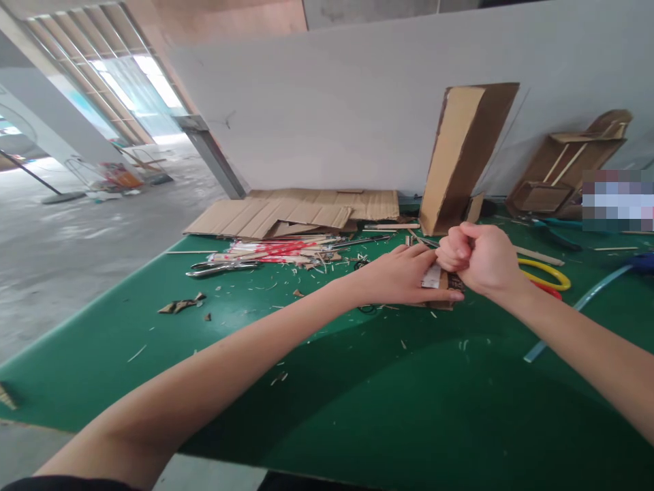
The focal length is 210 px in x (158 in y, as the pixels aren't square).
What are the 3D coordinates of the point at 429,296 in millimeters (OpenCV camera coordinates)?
(118, 77, 232)

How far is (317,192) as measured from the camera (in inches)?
23.85

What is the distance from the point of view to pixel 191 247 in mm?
529

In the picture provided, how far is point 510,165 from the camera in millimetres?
427

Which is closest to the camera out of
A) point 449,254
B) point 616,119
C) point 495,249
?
point 495,249

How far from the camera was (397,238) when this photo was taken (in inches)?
17.07

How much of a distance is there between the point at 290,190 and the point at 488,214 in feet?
1.73

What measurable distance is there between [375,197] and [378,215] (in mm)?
115

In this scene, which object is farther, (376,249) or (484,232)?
(376,249)

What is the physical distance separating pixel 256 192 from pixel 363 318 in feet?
1.86

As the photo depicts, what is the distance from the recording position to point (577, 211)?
0.38 m

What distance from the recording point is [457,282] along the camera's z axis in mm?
236

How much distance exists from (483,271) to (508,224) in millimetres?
343

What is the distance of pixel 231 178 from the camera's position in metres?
0.63

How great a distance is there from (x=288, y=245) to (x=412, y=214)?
1.008 ft

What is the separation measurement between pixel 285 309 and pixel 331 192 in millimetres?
466

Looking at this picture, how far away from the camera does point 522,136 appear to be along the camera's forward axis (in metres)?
0.37

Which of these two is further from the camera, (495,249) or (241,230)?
(241,230)

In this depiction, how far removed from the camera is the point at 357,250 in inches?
16.57

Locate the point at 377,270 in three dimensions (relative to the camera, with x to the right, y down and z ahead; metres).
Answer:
(0.061, 0.039, 0.247)

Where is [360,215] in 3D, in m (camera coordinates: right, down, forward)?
(0.076, -0.088, 0.464)

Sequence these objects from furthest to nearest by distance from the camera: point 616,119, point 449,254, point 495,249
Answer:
1. point 616,119
2. point 449,254
3. point 495,249

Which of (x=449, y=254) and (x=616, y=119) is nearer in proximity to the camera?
(x=449, y=254)
